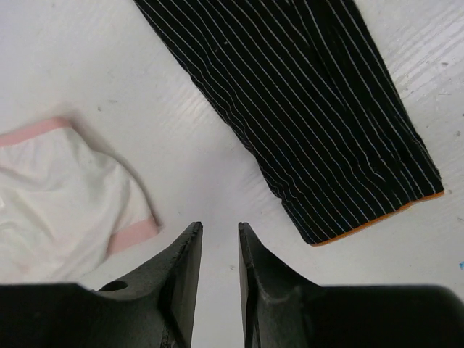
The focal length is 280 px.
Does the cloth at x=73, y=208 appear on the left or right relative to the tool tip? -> left
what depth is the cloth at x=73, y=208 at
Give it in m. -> 0.221
